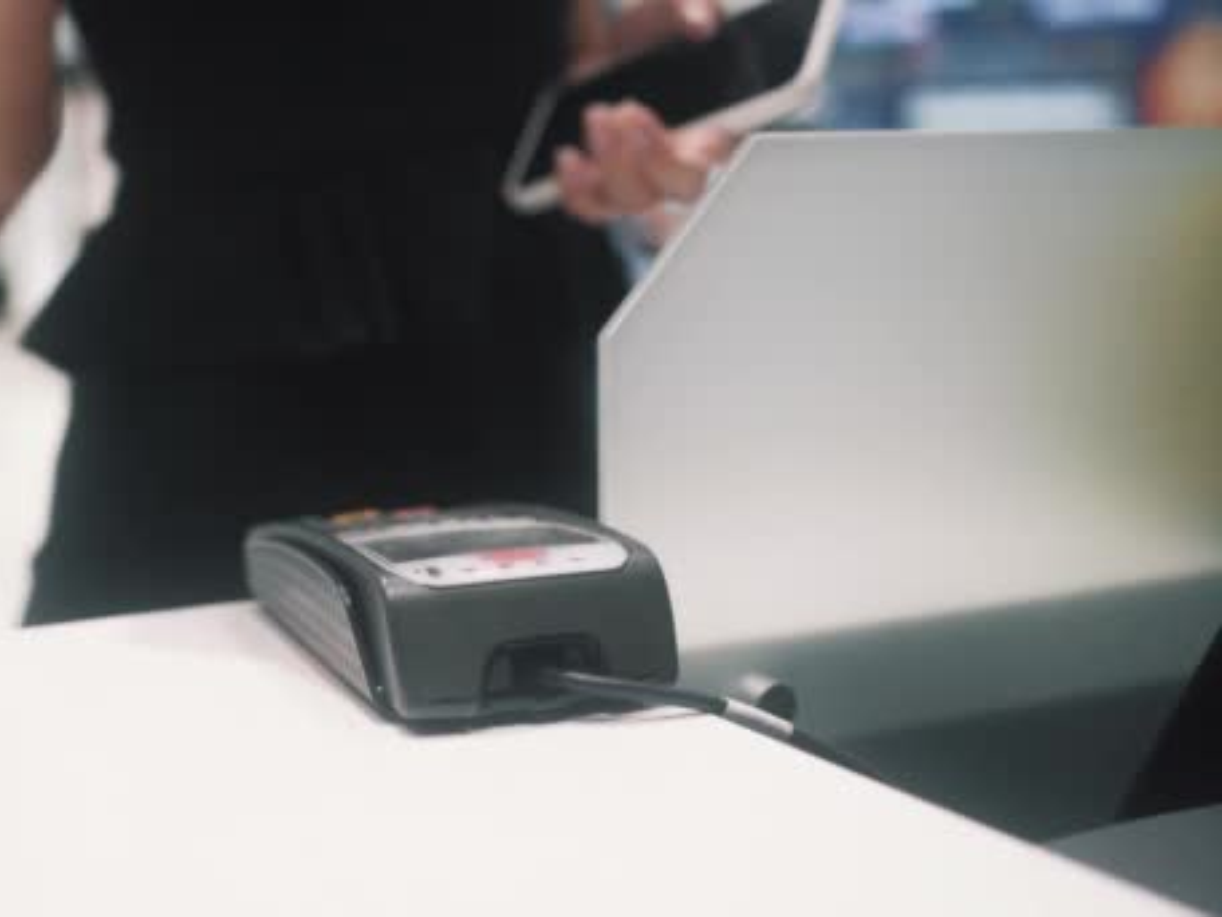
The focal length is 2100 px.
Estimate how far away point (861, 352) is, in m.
0.578
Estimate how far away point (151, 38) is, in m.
0.761
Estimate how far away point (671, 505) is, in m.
0.567
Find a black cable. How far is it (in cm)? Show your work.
Pixel: (700, 706)
Endpoints: (537, 671), (877, 778)
Size in pixels = sqrt((877 - 537)^2 + (778 - 671)^2) = 356 px
Actual size: about 9.0 cm
Depth = focal length * actual size / size in pixels = 2100 * 9.0 / 356 = 53.1 cm
